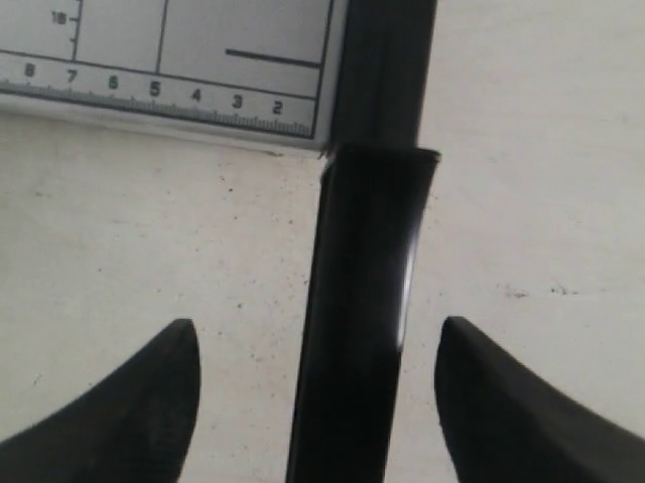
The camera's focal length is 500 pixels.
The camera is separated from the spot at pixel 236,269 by 165 mm.
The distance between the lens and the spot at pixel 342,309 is 87 mm.
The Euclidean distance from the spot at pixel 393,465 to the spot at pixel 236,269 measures 85 mm.
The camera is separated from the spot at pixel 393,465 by 170 mm.
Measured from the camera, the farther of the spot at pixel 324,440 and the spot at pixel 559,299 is the spot at pixel 559,299.
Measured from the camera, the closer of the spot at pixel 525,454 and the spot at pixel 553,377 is the spot at pixel 525,454.
